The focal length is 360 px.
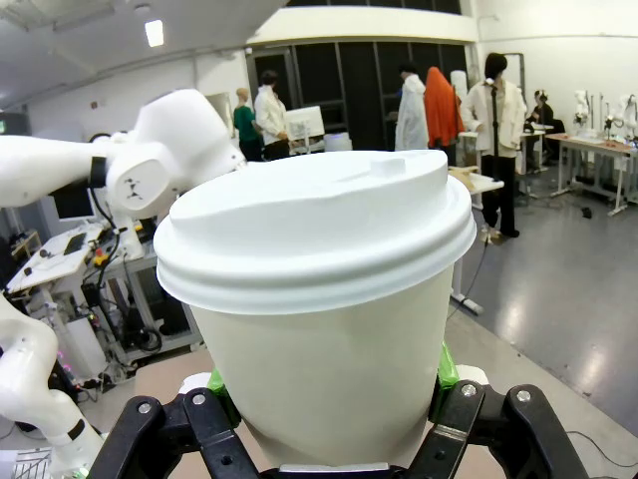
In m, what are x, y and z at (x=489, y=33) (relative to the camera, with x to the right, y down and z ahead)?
(3.545, -4.451, 6.034)

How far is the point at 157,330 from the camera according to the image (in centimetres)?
228.3

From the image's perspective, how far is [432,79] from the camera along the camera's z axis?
4277mm

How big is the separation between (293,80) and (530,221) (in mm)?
4676

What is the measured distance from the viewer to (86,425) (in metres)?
0.621

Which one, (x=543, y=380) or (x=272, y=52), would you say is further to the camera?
(x=272, y=52)

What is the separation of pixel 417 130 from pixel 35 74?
15.573 ft

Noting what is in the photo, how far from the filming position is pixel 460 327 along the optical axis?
2.090 metres

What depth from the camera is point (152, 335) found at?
7.578ft

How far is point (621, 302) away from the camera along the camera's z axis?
1960 mm

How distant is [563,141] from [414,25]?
4.224 m

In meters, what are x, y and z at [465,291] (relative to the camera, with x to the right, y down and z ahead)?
(1.081, 0.324, 2.541)

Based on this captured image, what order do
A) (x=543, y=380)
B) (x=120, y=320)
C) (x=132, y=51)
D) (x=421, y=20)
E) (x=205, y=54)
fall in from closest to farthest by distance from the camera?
(x=543, y=380) < (x=120, y=320) < (x=132, y=51) < (x=205, y=54) < (x=421, y=20)

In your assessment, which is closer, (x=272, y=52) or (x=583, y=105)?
(x=583, y=105)

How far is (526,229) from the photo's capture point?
10.906 feet

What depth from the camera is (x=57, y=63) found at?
321.3 cm

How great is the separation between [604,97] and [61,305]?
7.133 metres

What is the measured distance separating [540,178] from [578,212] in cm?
152.8

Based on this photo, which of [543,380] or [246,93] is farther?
[246,93]

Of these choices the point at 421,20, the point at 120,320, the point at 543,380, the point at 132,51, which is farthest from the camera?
the point at 421,20

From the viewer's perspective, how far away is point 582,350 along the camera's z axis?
169.2 centimetres

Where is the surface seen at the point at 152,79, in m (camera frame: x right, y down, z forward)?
(-2.798, -2.823, 5.194)

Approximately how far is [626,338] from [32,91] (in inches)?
290.07
